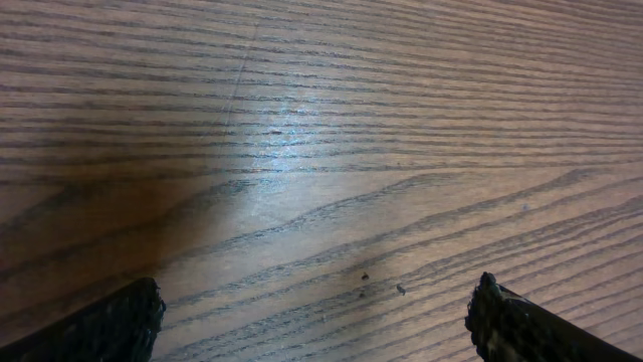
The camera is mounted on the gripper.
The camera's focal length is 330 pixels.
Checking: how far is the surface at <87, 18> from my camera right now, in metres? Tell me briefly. The surface at <87, 18> sits 0.105 m from the camera.
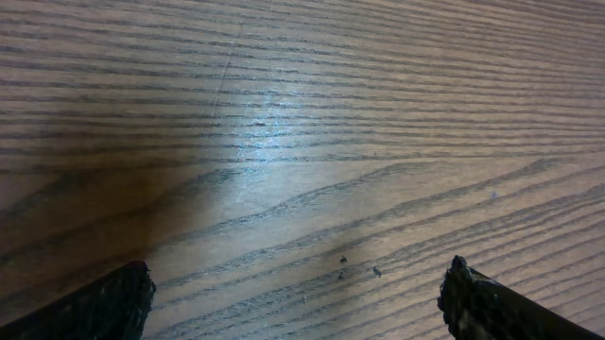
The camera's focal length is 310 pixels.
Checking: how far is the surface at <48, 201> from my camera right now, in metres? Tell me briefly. The surface at <48, 201> sits 0.102 m from the camera.
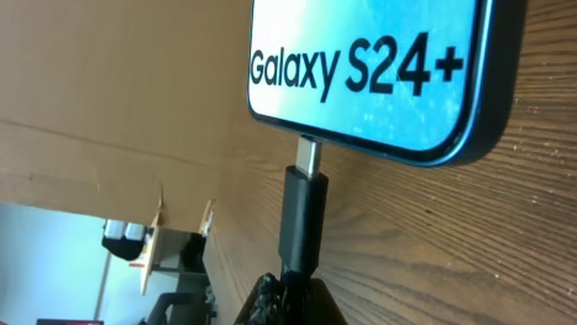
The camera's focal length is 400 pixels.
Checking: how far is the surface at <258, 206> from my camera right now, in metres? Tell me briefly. The surface at <258, 206> sits 0.579 m from the camera.
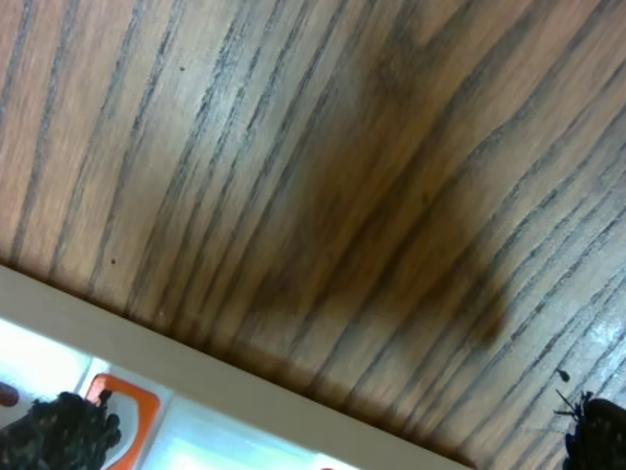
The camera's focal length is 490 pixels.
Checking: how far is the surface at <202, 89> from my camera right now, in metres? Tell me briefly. The surface at <202, 89> sits 0.106 m from the camera.
